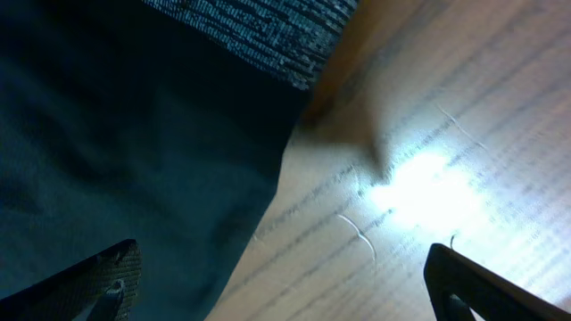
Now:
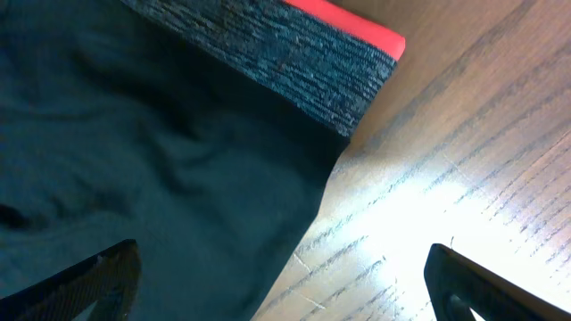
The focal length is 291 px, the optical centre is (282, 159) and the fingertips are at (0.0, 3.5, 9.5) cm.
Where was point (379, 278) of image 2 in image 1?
[356, 255]
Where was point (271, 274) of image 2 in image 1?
[228, 261]
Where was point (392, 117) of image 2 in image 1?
[370, 55]
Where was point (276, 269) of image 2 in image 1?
[233, 256]
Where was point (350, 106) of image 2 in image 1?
[307, 43]
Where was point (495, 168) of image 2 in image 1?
[504, 119]
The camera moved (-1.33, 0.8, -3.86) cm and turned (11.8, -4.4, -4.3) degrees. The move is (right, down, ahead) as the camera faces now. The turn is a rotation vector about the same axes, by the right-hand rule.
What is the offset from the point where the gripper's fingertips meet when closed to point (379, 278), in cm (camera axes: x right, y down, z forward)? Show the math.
Match in image 1: (356, 255)
Lens distortion: small
Without the rotation = (356, 255) rotated by (-11.8, 4.4, 4.3) degrees = (378, 338)
Disparity in y = 338 − 278 = 60 px
Pixels from centre = 338 − 159 = 179 px
Depth = (focal length × move down − pixels from centre × move ahead) / disparity = (291 × 0.8 − 179 × (-3.86)) / 60 = (232.8 − (-690.94)) / 60 = 923.74 / 60 = 15.4 cm
Right of the camera = (x − centre x) × depth / focal length = (379 − 282) × 15.4 / 291 = 5.1 cm
Down from the camera = (y − centre y) × depth / focal length = (278 − 159) × 15.4 / 291 = 6.3 cm
Offset = (right, down, depth) − fingertips = (5.1, 6.3, 15.4) − (0.0, 3.5, 9.5) = (5.1, 2.8, 5.9) cm
Between the fingers? no
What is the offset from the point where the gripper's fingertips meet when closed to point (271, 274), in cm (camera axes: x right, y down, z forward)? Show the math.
Match in image 1: (228, 261)
Lens distortion: small
Without the rotation = (228, 261) rotated by (-11.8, 4.4, 4.3) degrees = (236, 329)
Disparity in y = 329 − 274 = 55 px
Pixels from centre = 329 − 159 = 170 px
Depth = (focal length × move down − pixels from centre × move ahead) / disparity = (291 × 0.8 − 170 × (-3.86)) / 55 = (232.8 − (-656.2)) / 55 = 889 / 55 = 16.2 cm
Right of the camera = (x − centre x) × depth / focal length = (271 − 282) × 16.2 / 291 = -0.6 cm
Down from the camera = (y − centre y) × depth / focal length = (274 − 159) × 16.2 / 291 = 6.4 cm
Offset = (right, down, depth) − fingertips = (-0.6, 6.4, 16.2) − (0.0, 3.5, 9.5) = (-0.6, 2.9, 6.7) cm
Between the fingers? no
